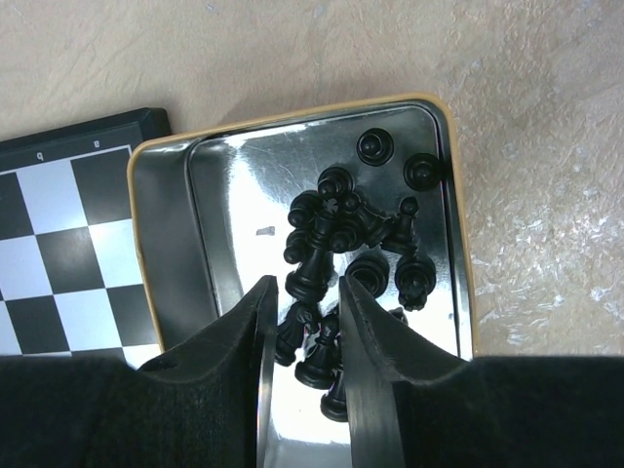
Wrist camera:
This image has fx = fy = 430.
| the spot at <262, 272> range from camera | 0.202 metres. |
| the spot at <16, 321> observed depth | 0.221 metres. |
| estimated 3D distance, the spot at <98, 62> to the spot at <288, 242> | 0.124 metres. |
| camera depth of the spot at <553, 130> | 0.167 metres. |
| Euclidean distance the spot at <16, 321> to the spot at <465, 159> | 0.238 metres. |
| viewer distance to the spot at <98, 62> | 0.200 metres. |
